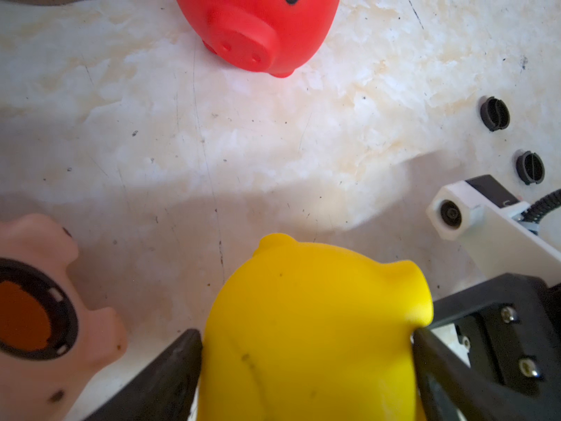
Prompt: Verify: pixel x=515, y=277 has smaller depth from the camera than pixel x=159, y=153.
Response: yes

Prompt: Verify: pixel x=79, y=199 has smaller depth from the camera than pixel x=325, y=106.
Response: yes

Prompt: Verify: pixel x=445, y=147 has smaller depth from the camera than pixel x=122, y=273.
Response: no

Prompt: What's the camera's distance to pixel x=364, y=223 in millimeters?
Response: 192

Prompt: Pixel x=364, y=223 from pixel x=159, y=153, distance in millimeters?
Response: 161

